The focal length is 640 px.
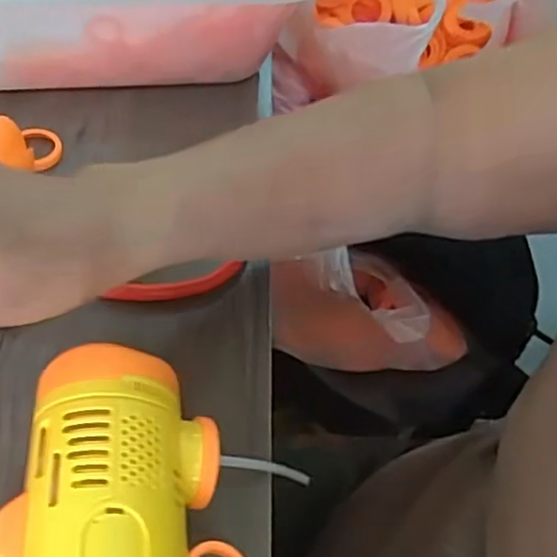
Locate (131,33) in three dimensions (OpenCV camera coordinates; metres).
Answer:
(-0.092, -0.153, 0.383)

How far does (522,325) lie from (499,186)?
412 mm

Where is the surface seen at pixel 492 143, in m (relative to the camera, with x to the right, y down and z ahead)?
(0.087, -0.058, 0.298)

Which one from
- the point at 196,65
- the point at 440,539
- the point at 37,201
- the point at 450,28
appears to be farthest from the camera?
the point at 450,28

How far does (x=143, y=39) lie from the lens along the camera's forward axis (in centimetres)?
38.9

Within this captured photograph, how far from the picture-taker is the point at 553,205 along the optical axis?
0.299m

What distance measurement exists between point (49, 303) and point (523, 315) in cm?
56.1

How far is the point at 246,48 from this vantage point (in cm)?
41.8

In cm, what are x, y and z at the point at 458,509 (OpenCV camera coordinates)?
(7.1, 9.6, 29.0)

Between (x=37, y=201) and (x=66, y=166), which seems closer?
(x=37, y=201)

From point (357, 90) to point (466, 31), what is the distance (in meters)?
0.498

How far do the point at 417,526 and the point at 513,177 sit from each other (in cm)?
15.5

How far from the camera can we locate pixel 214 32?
39.5cm

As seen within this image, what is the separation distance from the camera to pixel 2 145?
0.332 m

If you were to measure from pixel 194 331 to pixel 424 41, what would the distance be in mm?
458

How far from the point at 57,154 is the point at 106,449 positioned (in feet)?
0.729

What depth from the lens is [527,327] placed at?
2.234 feet

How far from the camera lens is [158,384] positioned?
0.241 m

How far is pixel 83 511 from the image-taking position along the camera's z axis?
0.201 m

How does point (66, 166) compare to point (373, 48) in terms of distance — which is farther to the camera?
point (373, 48)

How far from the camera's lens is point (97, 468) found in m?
0.209

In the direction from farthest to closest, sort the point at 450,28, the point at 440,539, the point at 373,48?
the point at 450,28 > the point at 373,48 > the point at 440,539
